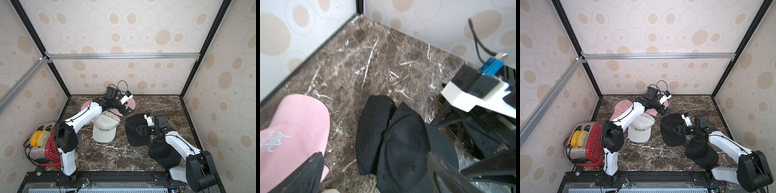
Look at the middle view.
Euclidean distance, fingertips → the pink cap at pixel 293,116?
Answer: 266 mm
